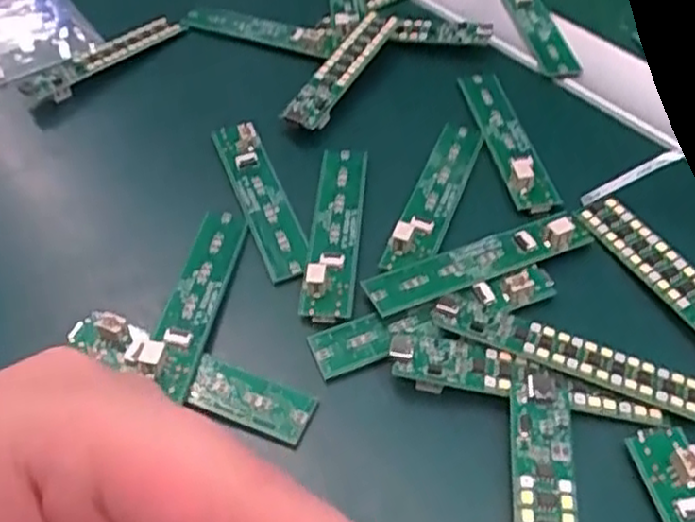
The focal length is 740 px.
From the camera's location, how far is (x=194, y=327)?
0.241 meters

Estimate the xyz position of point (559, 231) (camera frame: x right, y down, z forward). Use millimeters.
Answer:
(73, -10, 253)

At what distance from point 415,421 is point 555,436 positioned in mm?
41

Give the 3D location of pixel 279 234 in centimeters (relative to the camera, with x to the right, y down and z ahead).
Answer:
(-2.5, -0.9, 26.5)

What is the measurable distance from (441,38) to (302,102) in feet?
0.255

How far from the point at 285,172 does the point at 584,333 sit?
0.126m

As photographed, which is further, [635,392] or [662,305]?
[662,305]

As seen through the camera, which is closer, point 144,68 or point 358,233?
point 358,233

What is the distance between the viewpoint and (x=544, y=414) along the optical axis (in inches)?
8.43

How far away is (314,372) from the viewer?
233 millimetres

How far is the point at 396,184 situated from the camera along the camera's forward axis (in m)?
0.280

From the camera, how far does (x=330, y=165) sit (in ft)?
0.945

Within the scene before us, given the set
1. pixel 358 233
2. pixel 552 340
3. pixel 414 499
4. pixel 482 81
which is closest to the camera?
pixel 414 499

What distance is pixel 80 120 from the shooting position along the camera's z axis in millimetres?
326

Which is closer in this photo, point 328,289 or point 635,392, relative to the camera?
point 635,392

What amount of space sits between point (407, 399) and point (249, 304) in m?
0.062

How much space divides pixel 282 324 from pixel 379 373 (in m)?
0.036

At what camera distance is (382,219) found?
0.270 meters

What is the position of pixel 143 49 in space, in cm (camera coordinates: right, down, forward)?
(-9.4, -9.7, 33.9)

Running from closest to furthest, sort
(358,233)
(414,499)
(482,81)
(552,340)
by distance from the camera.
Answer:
1. (414,499)
2. (552,340)
3. (358,233)
4. (482,81)

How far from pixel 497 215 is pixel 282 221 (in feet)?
0.259

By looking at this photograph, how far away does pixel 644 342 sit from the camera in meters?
0.234

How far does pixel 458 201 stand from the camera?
27.7 cm
